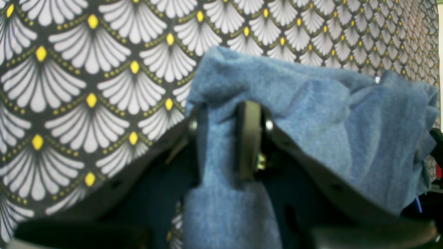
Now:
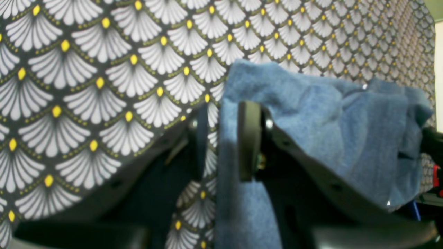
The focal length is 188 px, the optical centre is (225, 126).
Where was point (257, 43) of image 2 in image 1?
[239, 24]
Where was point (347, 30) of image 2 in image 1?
[352, 8]
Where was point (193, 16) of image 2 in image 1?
out of view
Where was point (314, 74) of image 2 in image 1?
[314, 62]
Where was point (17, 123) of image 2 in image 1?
out of view
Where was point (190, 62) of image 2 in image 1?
[138, 52]
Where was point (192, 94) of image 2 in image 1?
[144, 100]
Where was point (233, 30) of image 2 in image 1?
[204, 4]
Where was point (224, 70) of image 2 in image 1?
[193, 61]
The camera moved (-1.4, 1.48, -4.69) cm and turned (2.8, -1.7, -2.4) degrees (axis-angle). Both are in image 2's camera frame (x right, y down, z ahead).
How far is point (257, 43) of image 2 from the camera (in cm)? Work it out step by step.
Match in image 1: (239, 24)
Lens distortion: small
With the camera's turn undone = (239, 24) rotated by (-2.8, 1.7, 2.4) degrees = (248, 36)
Disparity in x = 248 − 257 = -9 px, too small to triangulate
Depth by eye ≈ 18.7 cm
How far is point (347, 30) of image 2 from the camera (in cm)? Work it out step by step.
Match in image 1: (352, 8)
Lens distortion: small
With the camera's turn undone = (352, 8) rotated by (-2.8, 1.7, 2.4) degrees = (361, 24)
Disparity in x = 361 − 347 = 14 px
Pixels from centre = 361 − 225 = 136 px
Depth = (focal length × move right − pixels from centre × move ahead) / disparity = (188 × (-1.4) − 136 × (-4.69)) / 14 = (-263.2 − (-637.84)) / 14 = 374.64 / 14 = 26.8 cm
